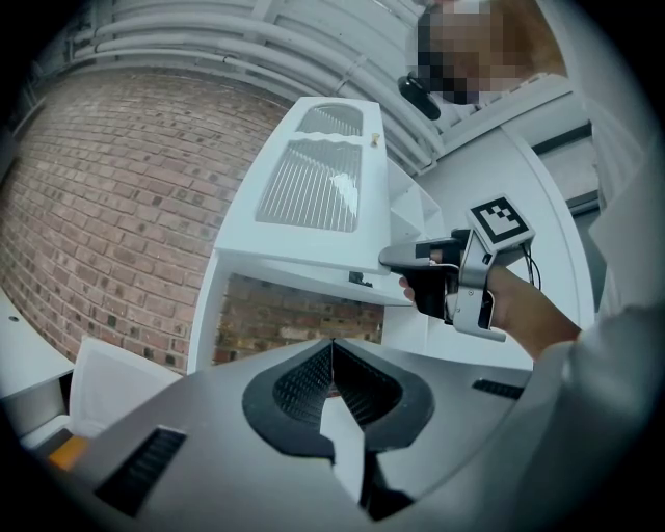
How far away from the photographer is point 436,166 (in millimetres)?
1283

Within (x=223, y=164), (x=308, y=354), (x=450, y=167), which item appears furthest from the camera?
(x=450, y=167)

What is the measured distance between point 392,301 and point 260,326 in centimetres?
50.3

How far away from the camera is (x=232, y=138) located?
576 millimetres

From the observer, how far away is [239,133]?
600 millimetres

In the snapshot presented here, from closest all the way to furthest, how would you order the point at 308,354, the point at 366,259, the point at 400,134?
the point at 308,354 < the point at 366,259 < the point at 400,134

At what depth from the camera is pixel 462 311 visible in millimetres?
134

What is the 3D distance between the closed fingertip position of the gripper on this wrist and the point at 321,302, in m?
0.584

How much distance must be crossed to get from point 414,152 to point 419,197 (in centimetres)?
73.6

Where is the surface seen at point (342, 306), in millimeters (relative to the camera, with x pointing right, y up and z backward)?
(52, -203, -731)

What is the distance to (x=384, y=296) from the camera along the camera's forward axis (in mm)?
472

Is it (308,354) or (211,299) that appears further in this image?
(211,299)

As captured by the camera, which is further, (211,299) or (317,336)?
(317,336)

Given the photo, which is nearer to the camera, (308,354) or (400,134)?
(308,354)

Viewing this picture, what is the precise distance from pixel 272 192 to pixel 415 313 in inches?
26.00

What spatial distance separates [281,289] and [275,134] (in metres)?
0.520

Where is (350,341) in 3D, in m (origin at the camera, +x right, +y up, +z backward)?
(0.013, -0.053, -0.099)

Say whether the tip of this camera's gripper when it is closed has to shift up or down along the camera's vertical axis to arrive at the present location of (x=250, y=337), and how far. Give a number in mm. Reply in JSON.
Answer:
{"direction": "down", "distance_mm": 215}

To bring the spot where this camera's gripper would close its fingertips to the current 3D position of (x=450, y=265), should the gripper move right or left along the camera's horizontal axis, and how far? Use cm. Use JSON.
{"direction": "right", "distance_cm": 12.9}

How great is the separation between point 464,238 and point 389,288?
0.628 m

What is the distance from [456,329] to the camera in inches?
5.27

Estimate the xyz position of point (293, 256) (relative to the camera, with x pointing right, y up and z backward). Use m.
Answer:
(-0.057, 0.011, -0.232)

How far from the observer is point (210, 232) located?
19.34 inches

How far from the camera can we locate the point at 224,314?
47.2 cm

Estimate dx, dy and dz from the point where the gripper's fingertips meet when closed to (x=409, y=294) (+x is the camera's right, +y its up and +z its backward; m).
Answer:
(0.108, 0.007, -0.105)

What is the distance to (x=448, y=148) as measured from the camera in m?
1.096

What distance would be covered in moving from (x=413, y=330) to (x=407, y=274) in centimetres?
50.3
